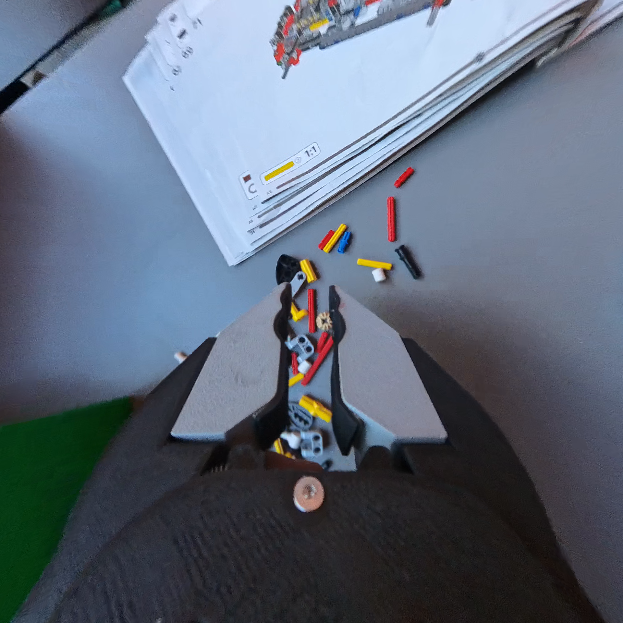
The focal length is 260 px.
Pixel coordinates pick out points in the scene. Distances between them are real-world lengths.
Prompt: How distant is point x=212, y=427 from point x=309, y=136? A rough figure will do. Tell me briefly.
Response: Looks like 20 cm.

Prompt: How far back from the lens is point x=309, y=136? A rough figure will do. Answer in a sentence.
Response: It's about 19 cm away.

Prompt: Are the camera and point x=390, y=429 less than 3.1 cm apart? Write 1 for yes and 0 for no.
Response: 0

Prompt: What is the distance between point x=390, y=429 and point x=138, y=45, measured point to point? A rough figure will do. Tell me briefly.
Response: Roughly 34 cm in a straight line.

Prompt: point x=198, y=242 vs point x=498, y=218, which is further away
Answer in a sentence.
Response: The farther one is point x=198, y=242.

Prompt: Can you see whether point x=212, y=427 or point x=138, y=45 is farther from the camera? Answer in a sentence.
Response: It would be point x=138, y=45.

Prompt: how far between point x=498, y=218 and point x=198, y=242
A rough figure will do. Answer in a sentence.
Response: It comes to 22 cm.

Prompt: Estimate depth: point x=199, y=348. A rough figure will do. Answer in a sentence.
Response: Point x=199, y=348 sits about 9 cm away.

